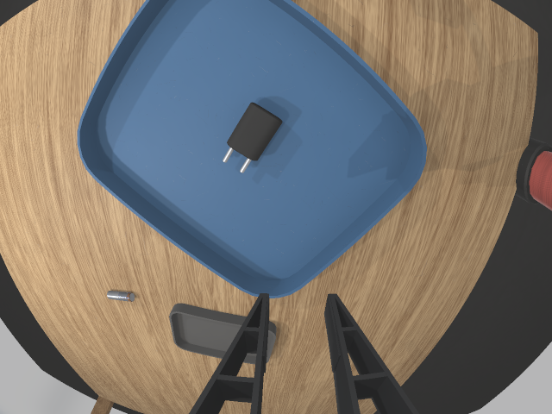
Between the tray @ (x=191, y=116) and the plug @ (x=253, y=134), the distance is 0.068m.
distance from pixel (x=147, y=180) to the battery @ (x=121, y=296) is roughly 0.206m
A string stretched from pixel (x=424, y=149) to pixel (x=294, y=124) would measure 0.124m.
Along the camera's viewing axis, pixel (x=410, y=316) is 0.330m out.
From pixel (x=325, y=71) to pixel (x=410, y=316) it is 0.362m.
